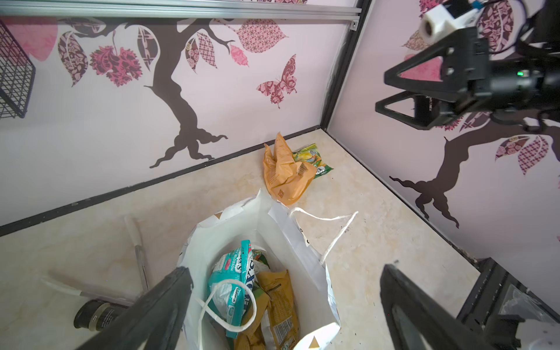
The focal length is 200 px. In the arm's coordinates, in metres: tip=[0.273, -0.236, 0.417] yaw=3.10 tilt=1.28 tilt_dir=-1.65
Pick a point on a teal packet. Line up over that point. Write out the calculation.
Teal packet: pixel (232, 266)
Spot straight below the gripper: below the picture
Error right in the picture ~ -0.052 m
Error up in the picture ~ 0.106 m
Picture right, in the arm's axes = (cos(yaw), sin(yaw)) = (cos(3.10), sin(3.10)) = (-0.999, 0.042)
Picture up, in the arm's axes = (-sin(yaw), cos(yaw)) = (-0.042, -0.999)
Move = error right * picture right + error up * picture up = -0.052 * (-0.999, 0.042) + 0.106 * (-0.042, -0.999) = (0.047, -0.108) m
Target = tip + move = (0.273, -0.236) + (0.047, -0.108) = (0.320, -0.344) m
Length of the move = sqrt(0.047**2 + (-0.108)**2) = 0.118 m
Lined up before the move (within 0.02 m)? 0.118 >= 0.02, so no
